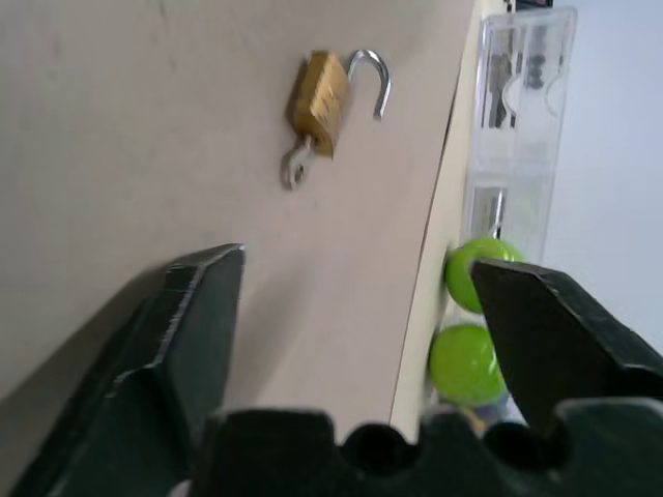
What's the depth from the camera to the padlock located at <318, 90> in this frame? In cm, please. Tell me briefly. About 11.8 cm from the camera.
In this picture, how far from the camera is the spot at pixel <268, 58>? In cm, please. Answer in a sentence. It's roughly 10.6 cm from the lens.
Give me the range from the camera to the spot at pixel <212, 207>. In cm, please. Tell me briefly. Approximately 9.6 cm.
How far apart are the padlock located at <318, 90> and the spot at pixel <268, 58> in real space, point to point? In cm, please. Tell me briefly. Estimated: 1.8 cm.
